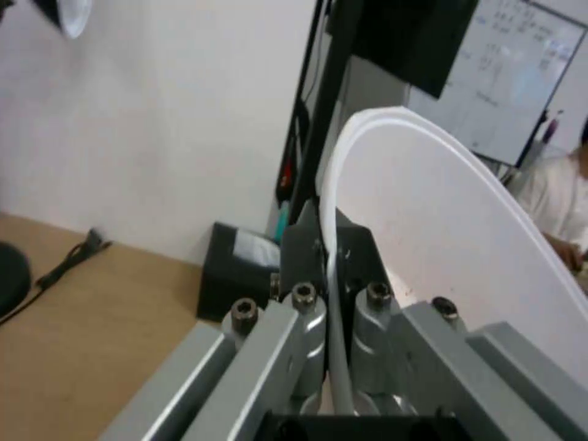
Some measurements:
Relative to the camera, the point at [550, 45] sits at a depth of 93.7 inches.
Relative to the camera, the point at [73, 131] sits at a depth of 21.4 inches.
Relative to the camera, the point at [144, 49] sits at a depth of 19.7 inches.
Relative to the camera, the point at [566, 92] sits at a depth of 101.5 inches.
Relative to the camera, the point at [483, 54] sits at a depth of 93.6 inches.
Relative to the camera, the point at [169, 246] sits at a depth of 25.2 inches.
